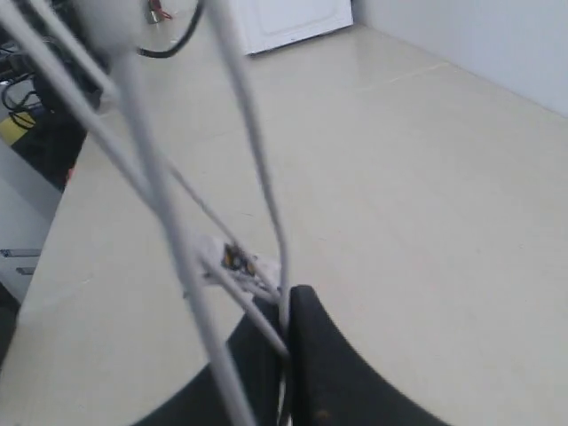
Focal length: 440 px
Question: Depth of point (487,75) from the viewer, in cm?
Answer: The depth is 72.1 cm.

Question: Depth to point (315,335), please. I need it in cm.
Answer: The depth is 8.9 cm.

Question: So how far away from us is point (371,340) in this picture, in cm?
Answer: 37.1 cm or so.

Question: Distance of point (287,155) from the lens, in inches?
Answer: That's 26.2 in.

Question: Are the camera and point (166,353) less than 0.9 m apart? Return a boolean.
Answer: True

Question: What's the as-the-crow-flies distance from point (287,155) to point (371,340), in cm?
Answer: They're about 35.3 cm apart.

